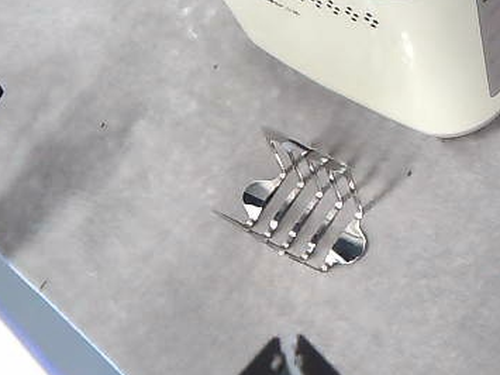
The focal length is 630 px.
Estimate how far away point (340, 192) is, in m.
0.485
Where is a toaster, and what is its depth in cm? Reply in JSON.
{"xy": [390, 21], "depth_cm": 34.3}
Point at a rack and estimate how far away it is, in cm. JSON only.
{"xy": [304, 209], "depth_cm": 49.2}
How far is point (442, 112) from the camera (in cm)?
41.8
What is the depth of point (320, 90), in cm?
52.5
